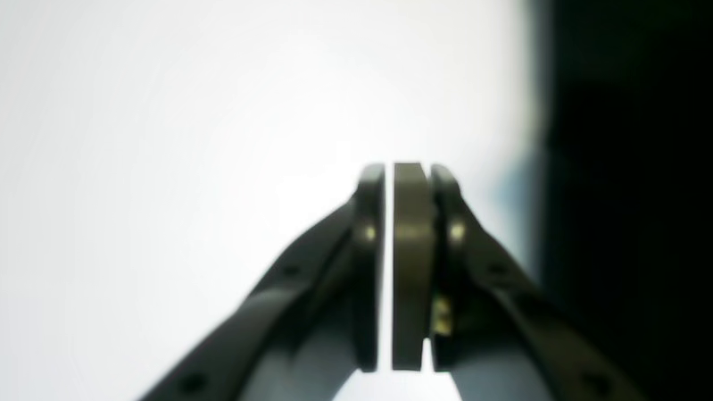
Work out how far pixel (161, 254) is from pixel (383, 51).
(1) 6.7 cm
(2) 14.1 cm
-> 2
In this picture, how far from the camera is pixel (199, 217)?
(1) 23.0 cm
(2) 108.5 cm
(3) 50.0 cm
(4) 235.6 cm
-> 1
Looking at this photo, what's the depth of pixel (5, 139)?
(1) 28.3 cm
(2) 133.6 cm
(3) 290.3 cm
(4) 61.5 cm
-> 1
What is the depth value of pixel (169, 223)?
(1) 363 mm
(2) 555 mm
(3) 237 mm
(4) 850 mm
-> 3
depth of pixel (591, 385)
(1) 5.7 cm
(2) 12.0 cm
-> 1
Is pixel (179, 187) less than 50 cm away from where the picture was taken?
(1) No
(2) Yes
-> 2
